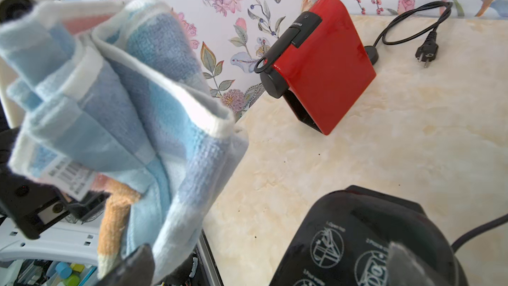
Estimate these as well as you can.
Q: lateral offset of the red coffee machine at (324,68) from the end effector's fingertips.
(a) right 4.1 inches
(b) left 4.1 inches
(a)
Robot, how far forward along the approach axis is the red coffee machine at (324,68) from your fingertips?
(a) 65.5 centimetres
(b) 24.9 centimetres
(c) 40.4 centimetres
(c)
